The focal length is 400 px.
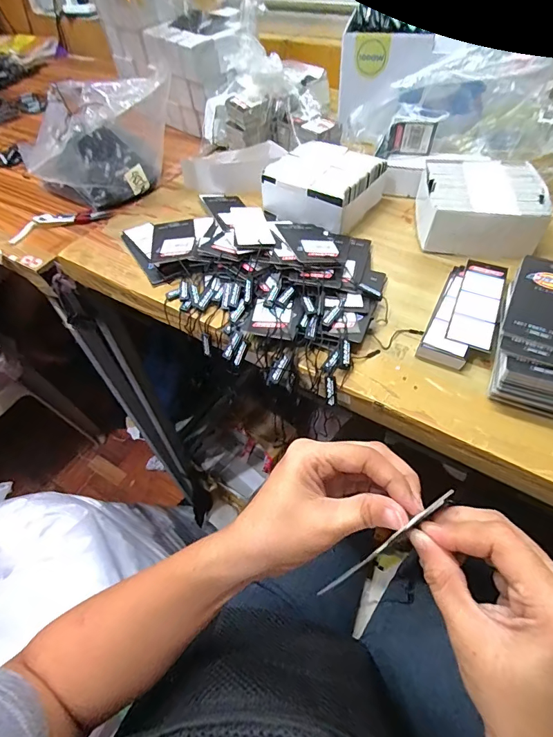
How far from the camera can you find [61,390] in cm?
123.4

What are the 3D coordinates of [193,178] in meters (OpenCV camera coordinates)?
(-0.112, -0.255, 0.542)

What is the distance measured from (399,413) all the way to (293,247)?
20.1 centimetres

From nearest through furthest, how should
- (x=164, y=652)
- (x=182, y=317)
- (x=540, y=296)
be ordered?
(x=164, y=652) < (x=540, y=296) < (x=182, y=317)

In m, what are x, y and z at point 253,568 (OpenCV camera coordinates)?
(-0.013, 0.109, 0.221)

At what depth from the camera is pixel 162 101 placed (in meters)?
0.477

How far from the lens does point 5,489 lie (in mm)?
811

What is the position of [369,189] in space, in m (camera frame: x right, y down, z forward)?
(0.110, -0.212, 0.480)

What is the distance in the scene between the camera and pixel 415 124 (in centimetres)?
48.1

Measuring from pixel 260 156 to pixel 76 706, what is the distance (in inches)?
23.26

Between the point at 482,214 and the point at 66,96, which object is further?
the point at 66,96

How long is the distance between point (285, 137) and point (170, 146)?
208mm

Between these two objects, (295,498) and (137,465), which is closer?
(295,498)

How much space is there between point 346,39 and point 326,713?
710 millimetres

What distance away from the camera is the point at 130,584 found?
0.270m

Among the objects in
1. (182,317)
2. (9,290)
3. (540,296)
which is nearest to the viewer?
(540,296)

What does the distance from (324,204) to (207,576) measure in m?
0.384

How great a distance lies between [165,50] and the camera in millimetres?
595

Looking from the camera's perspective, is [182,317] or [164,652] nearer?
[164,652]

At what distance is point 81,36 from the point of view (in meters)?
1.015

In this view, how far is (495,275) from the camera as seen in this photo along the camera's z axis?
39.6 centimetres

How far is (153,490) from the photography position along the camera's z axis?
1.242 m

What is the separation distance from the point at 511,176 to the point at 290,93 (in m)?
0.304
